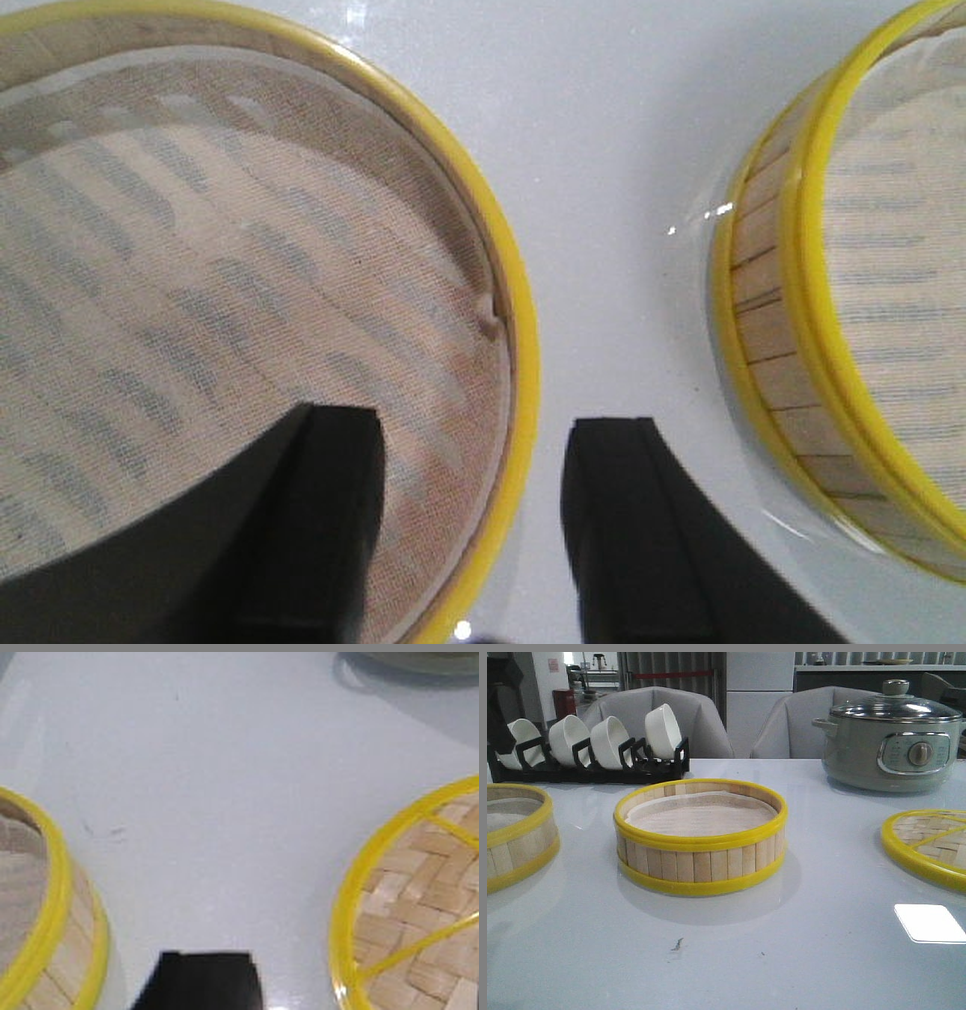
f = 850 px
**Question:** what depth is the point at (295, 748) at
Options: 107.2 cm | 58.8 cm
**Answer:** 58.8 cm

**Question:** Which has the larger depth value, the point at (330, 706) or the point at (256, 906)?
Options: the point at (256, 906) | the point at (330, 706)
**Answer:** the point at (330, 706)

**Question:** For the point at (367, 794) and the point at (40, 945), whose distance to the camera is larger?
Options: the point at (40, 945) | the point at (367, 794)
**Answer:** the point at (367, 794)

